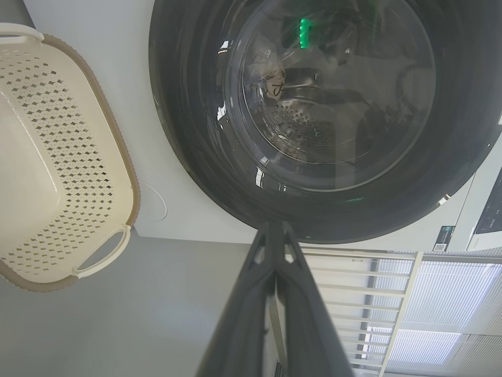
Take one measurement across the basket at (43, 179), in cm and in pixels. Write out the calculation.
Real size ≈ 31.2 cm
Opposite edges: (43, 35), (43, 290)
Size in the image = 290 − 35 = 255 px
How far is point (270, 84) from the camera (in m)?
0.40
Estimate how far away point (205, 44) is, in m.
0.32
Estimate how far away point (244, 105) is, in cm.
40.7
